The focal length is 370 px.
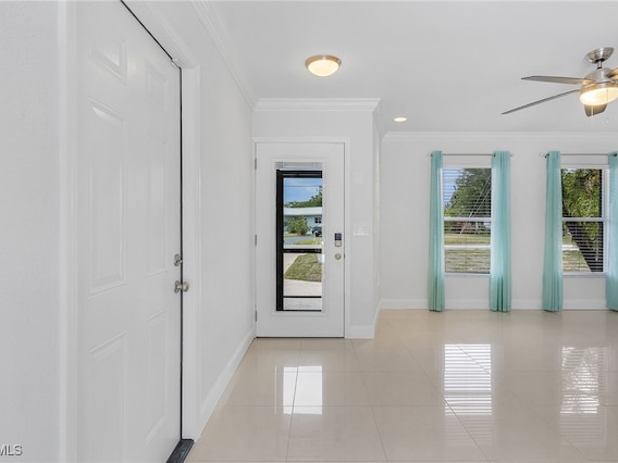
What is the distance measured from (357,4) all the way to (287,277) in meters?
2.67

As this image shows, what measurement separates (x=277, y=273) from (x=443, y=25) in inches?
106

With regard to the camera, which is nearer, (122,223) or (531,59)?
(122,223)

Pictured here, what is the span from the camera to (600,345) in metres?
4.03

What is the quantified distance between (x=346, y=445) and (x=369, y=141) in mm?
2977

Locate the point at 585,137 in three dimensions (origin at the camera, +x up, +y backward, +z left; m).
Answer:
(1.39, -5.69, -4.07)

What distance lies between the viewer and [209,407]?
2383 millimetres

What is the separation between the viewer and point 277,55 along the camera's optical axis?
9.88 feet

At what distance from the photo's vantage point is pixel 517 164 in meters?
5.67

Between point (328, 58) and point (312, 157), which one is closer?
point (328, 58)

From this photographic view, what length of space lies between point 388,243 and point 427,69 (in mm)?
2846

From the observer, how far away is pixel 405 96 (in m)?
4.01

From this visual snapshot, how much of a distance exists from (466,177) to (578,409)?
3.68 metres

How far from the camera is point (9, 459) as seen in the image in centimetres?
88

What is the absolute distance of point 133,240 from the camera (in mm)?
1536

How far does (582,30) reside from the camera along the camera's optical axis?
2687mm

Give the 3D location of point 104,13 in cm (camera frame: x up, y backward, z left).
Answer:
(78, -131, 73)

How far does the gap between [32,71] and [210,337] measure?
74.6 inches

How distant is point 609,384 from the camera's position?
3.03 meters

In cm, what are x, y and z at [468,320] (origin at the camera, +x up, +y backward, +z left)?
(-117, -502, -209)

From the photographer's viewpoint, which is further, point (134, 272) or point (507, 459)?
point (507, 459)

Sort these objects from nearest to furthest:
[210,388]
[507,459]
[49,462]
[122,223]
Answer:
[49,462] < [122,223] < [507,459] < [210,388]

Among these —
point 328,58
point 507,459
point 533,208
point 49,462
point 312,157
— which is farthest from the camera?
point 533,208
